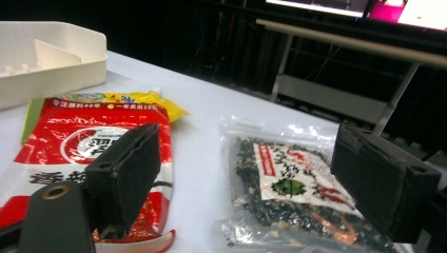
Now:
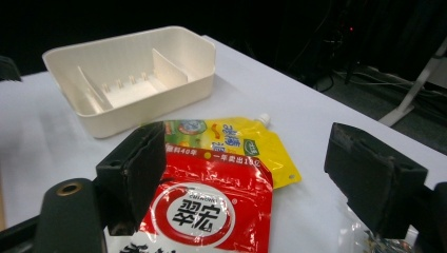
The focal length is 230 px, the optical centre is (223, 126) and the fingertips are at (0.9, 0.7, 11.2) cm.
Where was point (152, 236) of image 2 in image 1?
[64, 165]
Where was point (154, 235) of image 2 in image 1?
[66, 164]
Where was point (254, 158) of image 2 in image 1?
[152, 103]
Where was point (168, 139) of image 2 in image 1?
[69, 101]
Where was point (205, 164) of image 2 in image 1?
[108, 113]
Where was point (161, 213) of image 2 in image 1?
[72, 149]
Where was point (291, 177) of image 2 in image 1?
[182, 112]
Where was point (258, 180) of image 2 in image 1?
[157, 118]
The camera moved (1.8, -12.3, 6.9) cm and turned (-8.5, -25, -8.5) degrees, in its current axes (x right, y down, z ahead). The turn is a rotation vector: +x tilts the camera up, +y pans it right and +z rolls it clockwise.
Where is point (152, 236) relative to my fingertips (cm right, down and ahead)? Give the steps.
Match in image 1: (64, 165)
Lens distortion: small
Corrected for the turn = (64, 165) rotated by (8.5, 25, 8.5) degrees = (183, 114)
Disparity in y = 114 - 236 = -122 px
Pixels from centre = 114 - 126 = -12 px
Depth = (focal length * move down - pixels from centre * move ahead) / disparity = (230 * (-12.3) - (-12) * 6.9) / (-122) = (-2829 - (-82.8)) / (-122) = -2746.2 / (-122) = 22.5 cm
Right of the camera = (x - centre x) * depth / focal length = (152 - 223) * 22.5 / 230 = -6.9 cm
Down from the camera = (y - centre y) * depth / focal length = (236 - 126) * 22.5 / 230 = 10.8 cm
Offset = (right, down, depth) - fingertips = (-6.9, 10.8, 22.5) - (0.9, 0.7, 11.2) = (-7.8, 10.1, 11.3) cm
Between the fingers? no
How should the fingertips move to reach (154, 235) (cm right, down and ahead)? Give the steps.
Match in image 1: (66, 164)
Lens distortion: small
Corrected for the turn = (66, 164) rotated by (8.5, 25, 8.5) degrees = (185, 113)
Disparity in y = 113 - 235 = -122 px
Pixels from centre = 113 - 126 = -13 px
Depth = (focal length * move down - pixels from centre * move ahead) / disparity = (230 * (-12.3) - (-13) * 6.9) / (-122) = (-2829 - (-89.7)) / (-122) = -2739.3 / (-122) = 22.5 cm
Right of the camera = (x - centre x) * depth / focal length = (154 - 223) * 22.5 / 230 = -6.8 cm
Down from the camera = (y - centre y) * depth / focal length = (235 - 126) * 22.5 / 230 = 10.7 cm
Offset = (right, down, depth) - fingertips = (-6.8, 10.7, 22.5) - (0.9, 0.7, 11.2) = (-7.7, 10.0, 11.3) cm
Between the fingers? no
